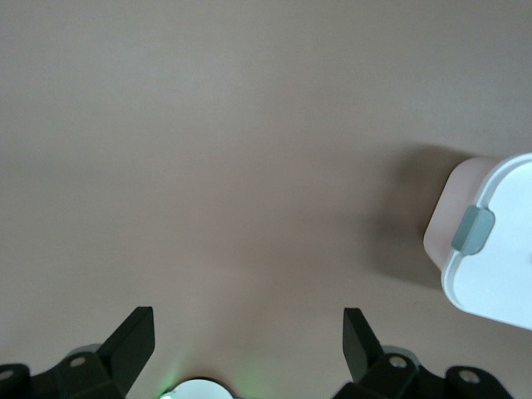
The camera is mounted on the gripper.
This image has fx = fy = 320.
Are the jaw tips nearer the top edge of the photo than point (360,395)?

Yes.

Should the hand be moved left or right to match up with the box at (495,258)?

Right.

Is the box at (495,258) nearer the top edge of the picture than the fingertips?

Yes.

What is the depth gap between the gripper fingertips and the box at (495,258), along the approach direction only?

10.8 inches.

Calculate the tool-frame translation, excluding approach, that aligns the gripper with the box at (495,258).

Right: 12.7 inches / down: 1.5 inches.

